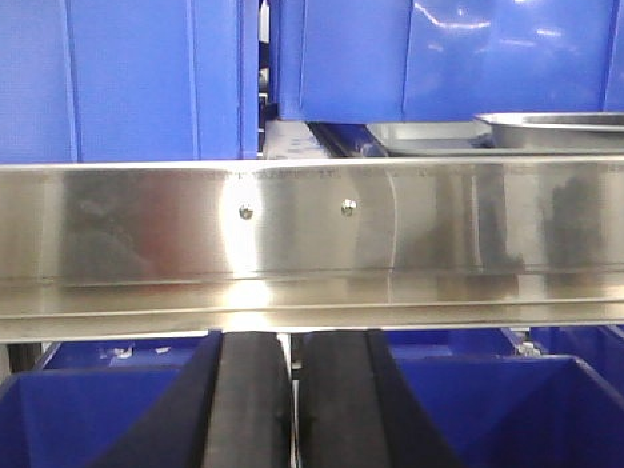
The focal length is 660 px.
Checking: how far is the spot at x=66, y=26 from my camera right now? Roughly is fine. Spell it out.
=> thirty-five centimetres
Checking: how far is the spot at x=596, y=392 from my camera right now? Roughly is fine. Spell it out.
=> eighty-nine centimetres
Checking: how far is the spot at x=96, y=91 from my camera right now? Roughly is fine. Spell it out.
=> thirty-seven centimetres
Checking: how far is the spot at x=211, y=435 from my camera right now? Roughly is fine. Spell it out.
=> nine centimetres
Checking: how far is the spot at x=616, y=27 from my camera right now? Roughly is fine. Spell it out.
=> sixty-two centimetres
